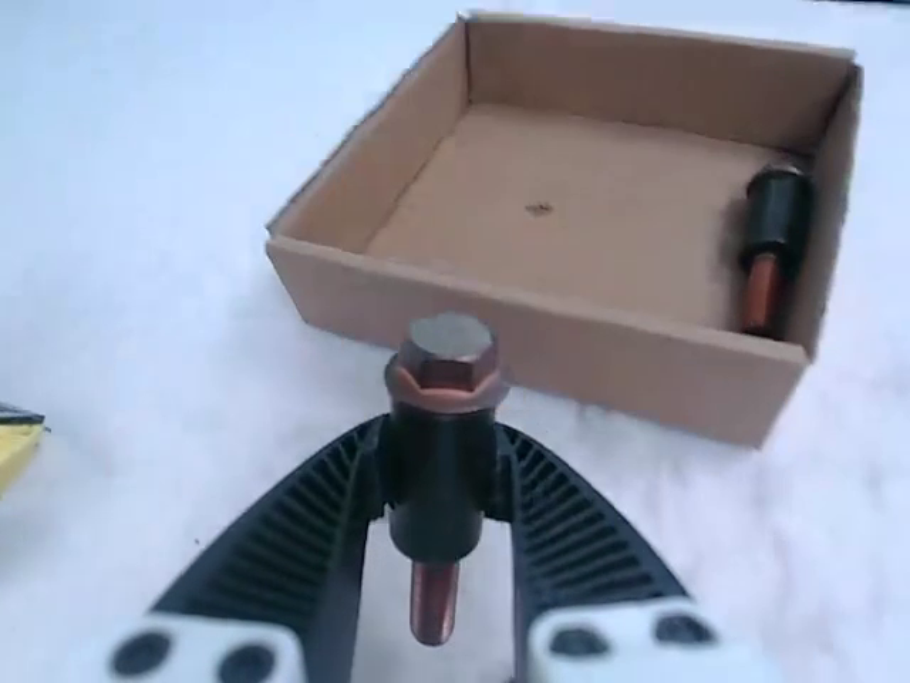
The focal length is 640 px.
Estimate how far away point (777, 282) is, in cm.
20.4
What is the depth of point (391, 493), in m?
0.121
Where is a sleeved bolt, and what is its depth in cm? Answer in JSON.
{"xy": [435, 491], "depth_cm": 11.5}
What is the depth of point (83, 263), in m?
0.263
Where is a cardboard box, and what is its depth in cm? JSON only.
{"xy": [570, 356], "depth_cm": 17.9}
